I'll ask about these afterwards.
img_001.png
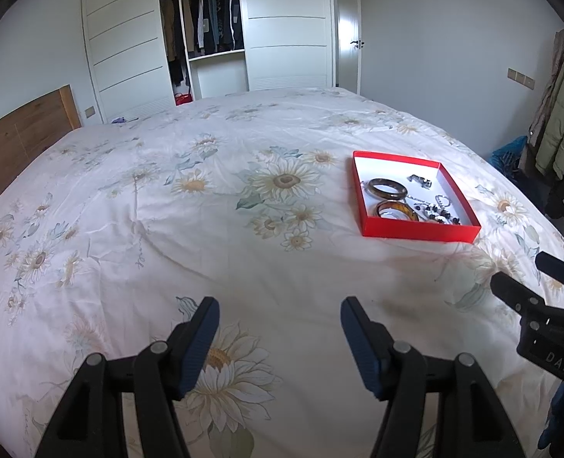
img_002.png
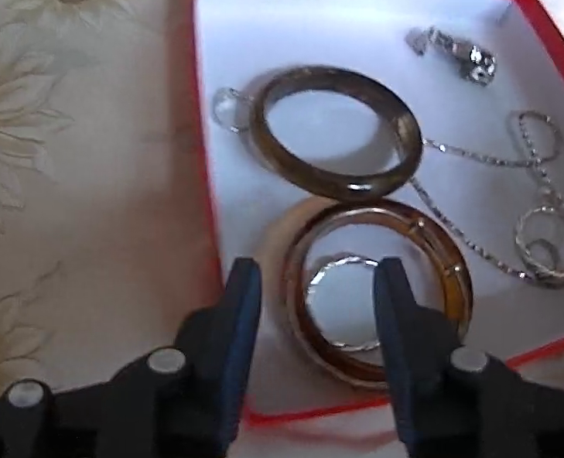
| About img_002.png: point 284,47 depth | 227 millimetres |
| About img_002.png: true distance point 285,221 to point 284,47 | 96 millimetres |
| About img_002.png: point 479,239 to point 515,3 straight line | 165 millimetres |
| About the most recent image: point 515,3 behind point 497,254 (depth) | 49 millimetres |
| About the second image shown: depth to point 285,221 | 188 millimetres |
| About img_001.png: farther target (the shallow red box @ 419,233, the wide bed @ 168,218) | the wide bed |
